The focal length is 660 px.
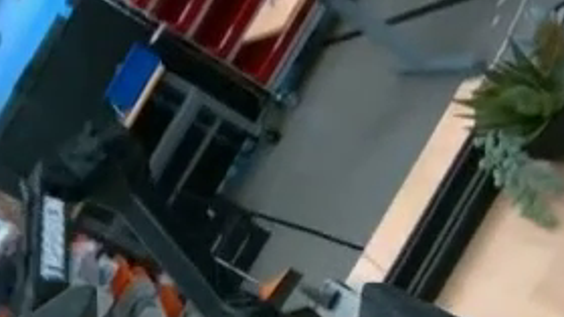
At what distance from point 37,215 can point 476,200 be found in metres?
0.432

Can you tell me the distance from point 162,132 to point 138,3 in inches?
33.74

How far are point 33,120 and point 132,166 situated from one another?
3919 mm

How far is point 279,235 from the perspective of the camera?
3.523 meters

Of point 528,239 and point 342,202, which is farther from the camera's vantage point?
point 342,202

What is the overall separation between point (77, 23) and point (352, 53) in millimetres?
1822

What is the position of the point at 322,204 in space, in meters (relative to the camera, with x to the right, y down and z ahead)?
(0.179, 0.231, 3.259)

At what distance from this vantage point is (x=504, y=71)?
0.596 meters

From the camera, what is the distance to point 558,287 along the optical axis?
55.7cm

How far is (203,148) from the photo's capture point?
4.360 m

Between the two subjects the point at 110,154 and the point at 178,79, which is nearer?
the point at 110,154

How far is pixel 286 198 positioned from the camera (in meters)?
3.750

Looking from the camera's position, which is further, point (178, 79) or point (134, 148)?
point (178, 79)

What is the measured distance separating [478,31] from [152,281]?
1.807 metres

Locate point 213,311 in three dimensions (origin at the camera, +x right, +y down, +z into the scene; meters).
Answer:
(-0.070, 0.153, 0.640)

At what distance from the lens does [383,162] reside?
2.979 metres

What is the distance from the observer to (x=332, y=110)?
153.68 inches

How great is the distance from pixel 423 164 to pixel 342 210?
7.322 ft

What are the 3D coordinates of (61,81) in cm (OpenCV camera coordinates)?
(-150.5, -52.7, 430.0)

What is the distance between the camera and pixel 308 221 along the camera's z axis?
10.797 ft

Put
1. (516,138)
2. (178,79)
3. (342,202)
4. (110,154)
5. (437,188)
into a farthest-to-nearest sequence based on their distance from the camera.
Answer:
(178,79) → (342,202) → (437,188) → (110,154) → (516,138)

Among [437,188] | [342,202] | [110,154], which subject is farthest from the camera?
[342,202]

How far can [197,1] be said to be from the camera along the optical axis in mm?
4277
